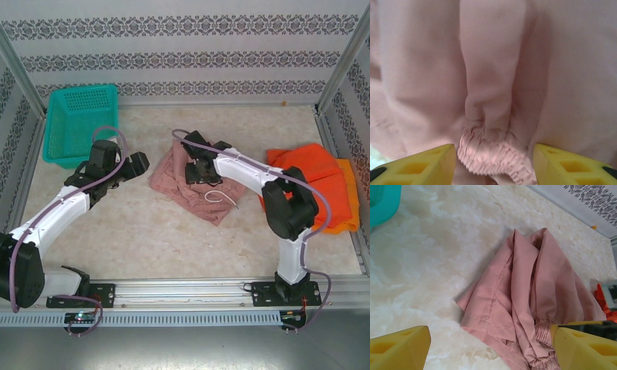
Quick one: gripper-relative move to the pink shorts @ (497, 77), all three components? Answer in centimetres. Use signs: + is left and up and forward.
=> -0.2, 4.2, 1.7
